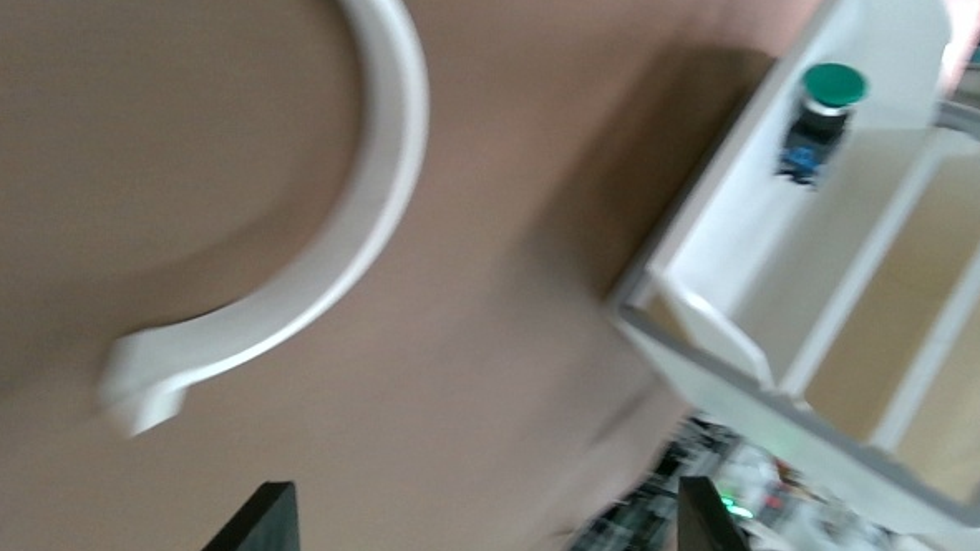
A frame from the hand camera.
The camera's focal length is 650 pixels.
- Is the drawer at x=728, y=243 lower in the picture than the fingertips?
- No.
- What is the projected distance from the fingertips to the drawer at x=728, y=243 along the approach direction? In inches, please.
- Estimated 12.1in.
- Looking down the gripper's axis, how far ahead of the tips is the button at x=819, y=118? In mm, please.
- 257mm.
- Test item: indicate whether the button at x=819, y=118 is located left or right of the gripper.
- Right.
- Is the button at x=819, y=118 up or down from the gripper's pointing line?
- You'd move up.
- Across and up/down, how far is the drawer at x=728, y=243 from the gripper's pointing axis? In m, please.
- Shift 0.152m right and 0.040m up.
